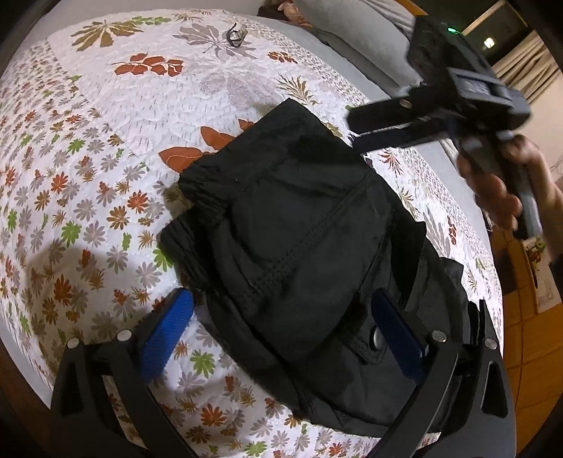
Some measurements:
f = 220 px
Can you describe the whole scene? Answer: A crumpled dark garment lies on a cover with a leaf and flower print. A black gripper with blue pads reaches in from the bottom, and on the right a person's hand is holding another black device. Grey fabric and a brown surface can be seen around the edges.
Depth to the folded black pants seen at 299,239, please. Answer in a sentence. Answer: I'd estimate 10.7 centimeters.
The bed seen at 106,148 to the folded black pants seen at 299,239, how far? Tell me briefly. Answer: About 13.9 centimeters.
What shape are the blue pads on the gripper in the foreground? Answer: They are elongated strips with rounded ends.
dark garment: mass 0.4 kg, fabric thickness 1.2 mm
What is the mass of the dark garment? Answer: The dark garment has a mass of 0.4 kg.
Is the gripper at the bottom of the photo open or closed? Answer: The gripper is open, with a wide gap between its two fingers.
